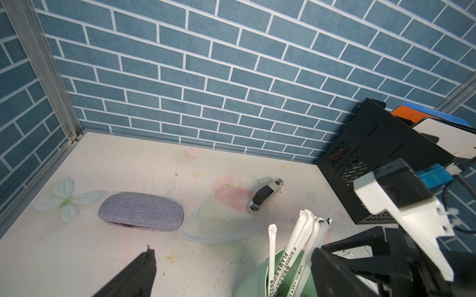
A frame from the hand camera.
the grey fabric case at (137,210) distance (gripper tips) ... 0.313 meters
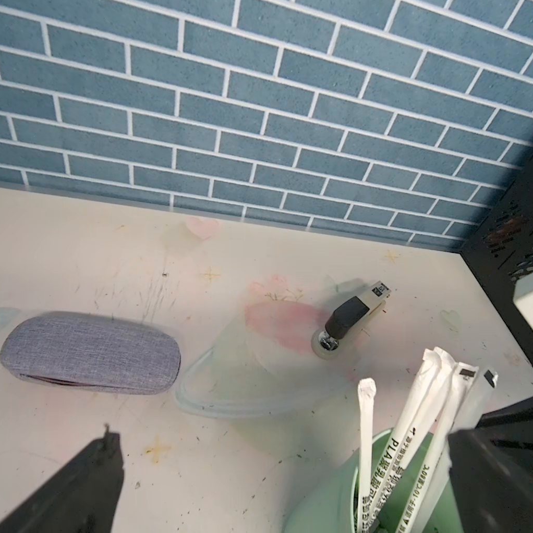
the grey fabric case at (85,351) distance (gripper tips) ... 0.313 meters
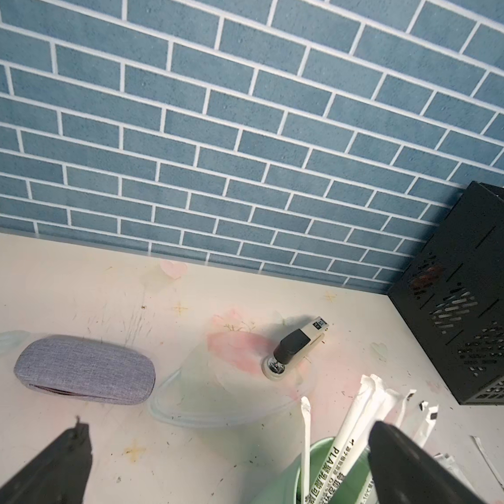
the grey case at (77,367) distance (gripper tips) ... 0.327 meters
